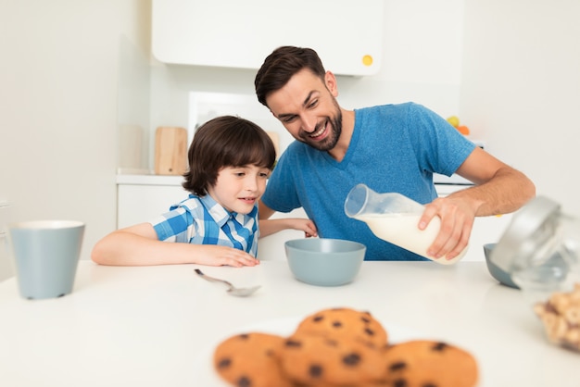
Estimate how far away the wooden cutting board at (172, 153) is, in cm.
227.6
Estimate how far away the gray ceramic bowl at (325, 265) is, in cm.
67.4
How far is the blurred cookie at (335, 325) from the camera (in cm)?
37.9
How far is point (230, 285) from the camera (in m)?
0.61
